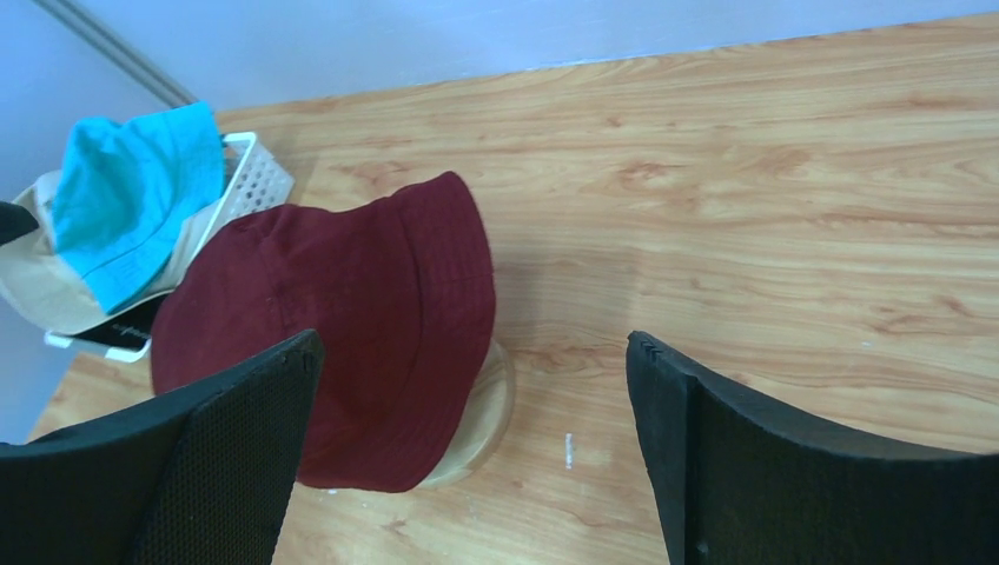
How far to the side of the end effector does the maroon hat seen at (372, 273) lie? Tell me briefly.
=> 60 millimetres to the left, roughly.
How far forward must the end effector still travel before its fingertips draw level with the maroon hat? Tell me briefly.
=> Around 97 millimetres forward.
